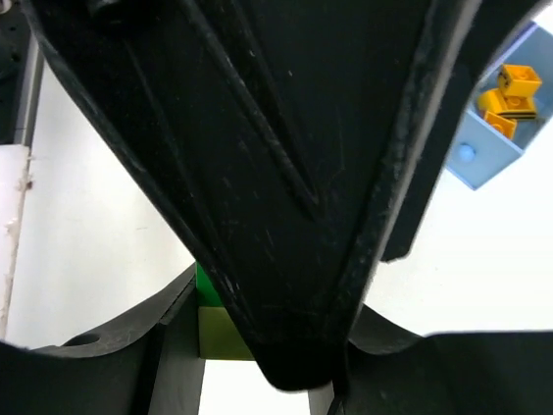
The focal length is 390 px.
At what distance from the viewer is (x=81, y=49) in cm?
6.1

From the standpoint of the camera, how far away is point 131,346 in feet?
0.218

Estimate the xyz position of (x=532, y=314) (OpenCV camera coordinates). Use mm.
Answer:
(241, 101, 363)

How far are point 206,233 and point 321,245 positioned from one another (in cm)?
2.1

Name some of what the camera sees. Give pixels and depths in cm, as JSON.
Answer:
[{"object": "blue bin", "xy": [503, 123], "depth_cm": 39.6}, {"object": "lego", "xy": [215, 315], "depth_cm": 11.3}]

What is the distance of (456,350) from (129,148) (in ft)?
0.183

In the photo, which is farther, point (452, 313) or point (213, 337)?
point (452, 313)

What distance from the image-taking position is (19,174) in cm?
36.5

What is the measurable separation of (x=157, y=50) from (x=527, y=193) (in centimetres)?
45.9

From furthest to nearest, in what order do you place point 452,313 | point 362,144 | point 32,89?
point 32,89, point 452,313, point 362,144

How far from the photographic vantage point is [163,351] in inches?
2.97

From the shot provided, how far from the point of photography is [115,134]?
0.210 feet

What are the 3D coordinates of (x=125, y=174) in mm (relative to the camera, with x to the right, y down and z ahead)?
(-149, -33, 377)

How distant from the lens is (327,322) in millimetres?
69

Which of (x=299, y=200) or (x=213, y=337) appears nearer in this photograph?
(x=299, y=200)

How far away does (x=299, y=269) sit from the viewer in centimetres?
6.6

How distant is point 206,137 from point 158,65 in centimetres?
1.4

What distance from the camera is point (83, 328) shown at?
0.316m
